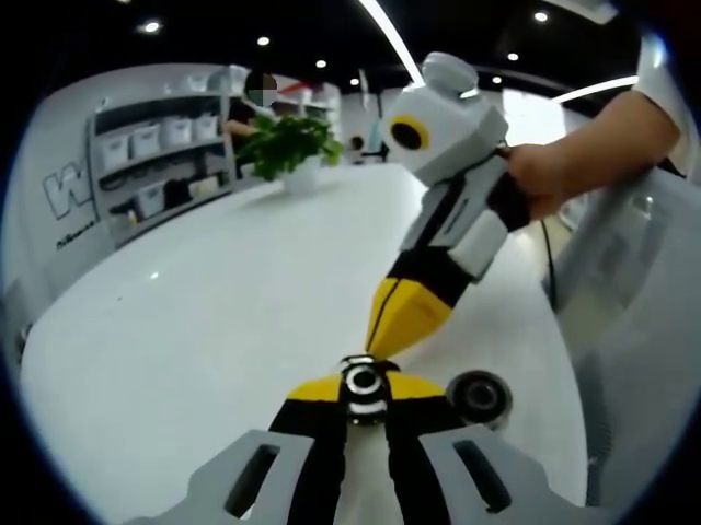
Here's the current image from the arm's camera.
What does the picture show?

Two yellow-tipped grippers meet at a small round part over a white table, with a person's hand holding one of them and a plant and shelves in the background.

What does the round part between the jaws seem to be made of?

Shiny metal

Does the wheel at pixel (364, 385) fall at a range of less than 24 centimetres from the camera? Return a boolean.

true

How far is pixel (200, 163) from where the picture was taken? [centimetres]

about 208.1 centimetres

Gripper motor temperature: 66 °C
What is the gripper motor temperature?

The gripper motor temperature is 66 °C.

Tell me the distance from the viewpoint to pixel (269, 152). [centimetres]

about 63.0 centimetres

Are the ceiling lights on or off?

On

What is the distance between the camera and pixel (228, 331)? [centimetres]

about 18.7 centimetres

